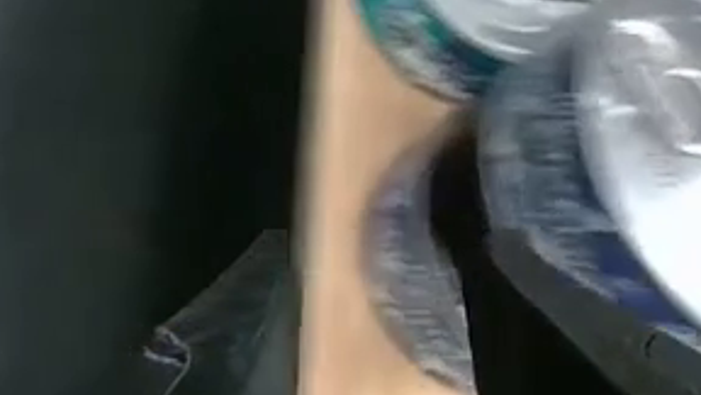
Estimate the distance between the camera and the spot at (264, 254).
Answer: approximately 97 mm
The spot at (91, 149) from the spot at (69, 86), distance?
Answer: approximately 32 mm
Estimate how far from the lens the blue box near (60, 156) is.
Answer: no blue box in view
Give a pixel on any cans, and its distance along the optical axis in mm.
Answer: (692, 167), 161 mm
